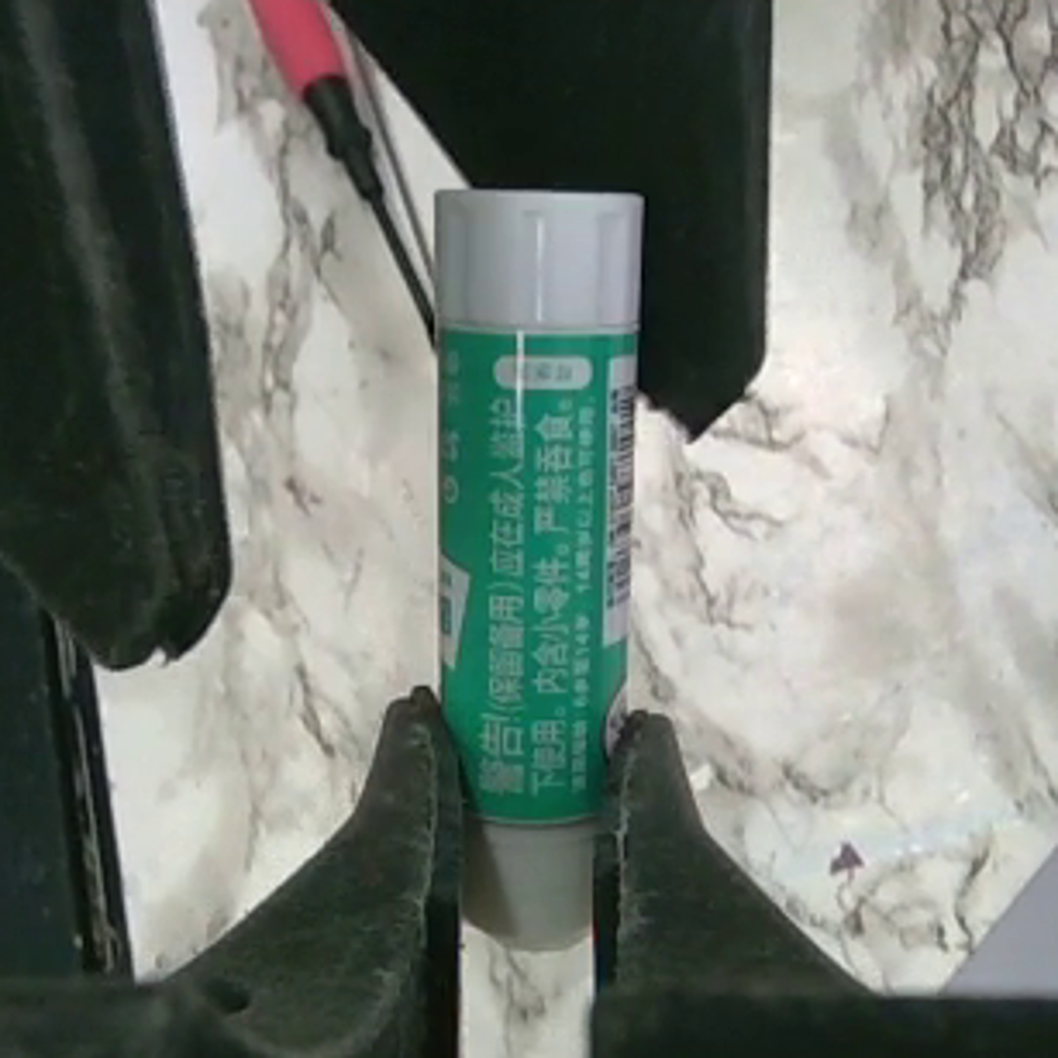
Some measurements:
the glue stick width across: 0.02 m
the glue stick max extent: 0.07 m
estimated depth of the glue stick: 0.12 m
